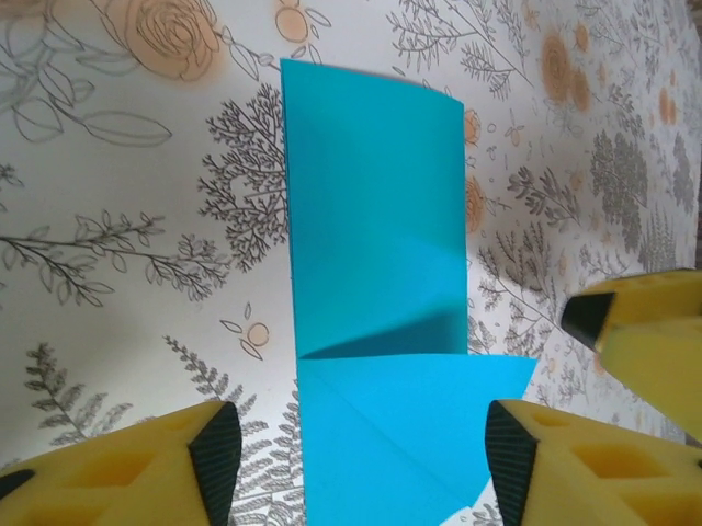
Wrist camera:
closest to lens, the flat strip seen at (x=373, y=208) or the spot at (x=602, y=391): the flat strip seen at (x=373, y=208)
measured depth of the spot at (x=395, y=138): 0.174 metres
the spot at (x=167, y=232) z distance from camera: 0.115 metres
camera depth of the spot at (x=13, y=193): 0.093 metres
